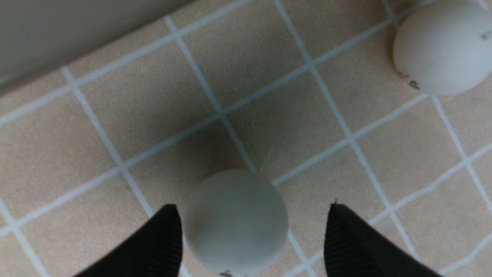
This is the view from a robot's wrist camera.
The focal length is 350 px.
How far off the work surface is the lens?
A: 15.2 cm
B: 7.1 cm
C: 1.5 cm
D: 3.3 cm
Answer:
A
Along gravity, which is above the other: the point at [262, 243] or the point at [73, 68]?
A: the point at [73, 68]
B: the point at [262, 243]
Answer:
B
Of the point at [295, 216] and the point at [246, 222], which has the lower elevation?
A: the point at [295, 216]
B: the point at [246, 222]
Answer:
A
